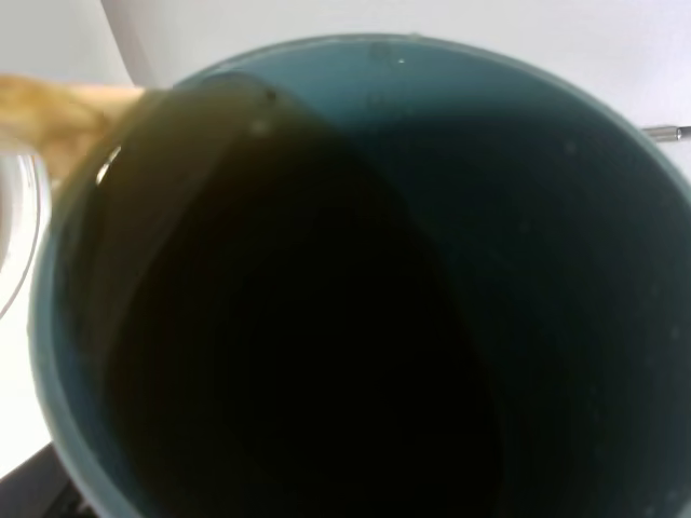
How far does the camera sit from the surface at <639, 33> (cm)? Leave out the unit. 38.9
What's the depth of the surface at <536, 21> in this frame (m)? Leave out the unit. 0.398
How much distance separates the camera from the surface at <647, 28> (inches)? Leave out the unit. 15.2
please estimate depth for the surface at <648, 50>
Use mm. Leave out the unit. 395
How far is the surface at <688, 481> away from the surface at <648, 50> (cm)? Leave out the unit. 36.9
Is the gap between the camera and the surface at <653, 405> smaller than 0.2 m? yes
